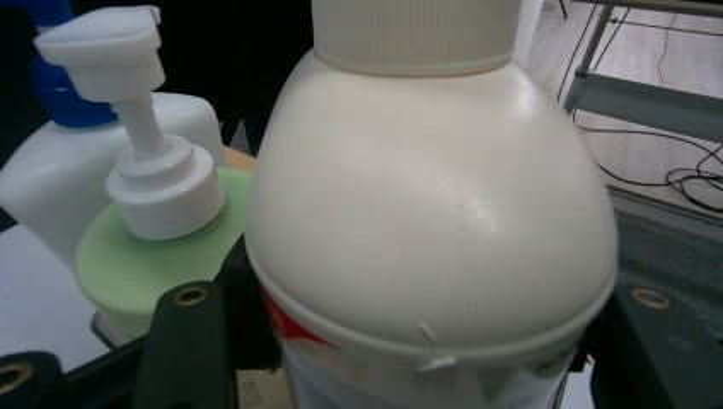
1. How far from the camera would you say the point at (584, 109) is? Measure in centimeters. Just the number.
135.9
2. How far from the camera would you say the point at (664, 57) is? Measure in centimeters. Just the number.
219.5
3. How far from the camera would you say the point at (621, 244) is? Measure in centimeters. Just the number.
122.4
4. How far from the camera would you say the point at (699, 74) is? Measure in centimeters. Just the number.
201.6
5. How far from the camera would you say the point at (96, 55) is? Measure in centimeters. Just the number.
9.5
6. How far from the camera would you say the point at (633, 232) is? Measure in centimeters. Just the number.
126.1
